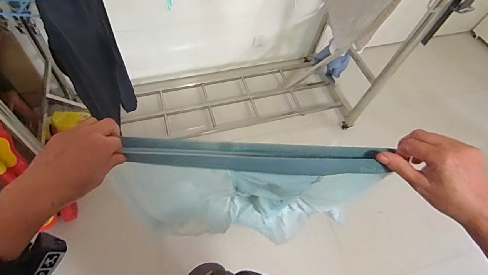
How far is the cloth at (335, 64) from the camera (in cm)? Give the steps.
Opposite edges: (317, 53), (340, 76)
True size ≈ 19.4 cm
Apparent size = √((340 − 317)² + (76 − 53)²) = 33 px
Focal length ≈ 300 px
Depth = focal length × true size / apparent size = 300 × 19.4 / 33 = 176.4 cm
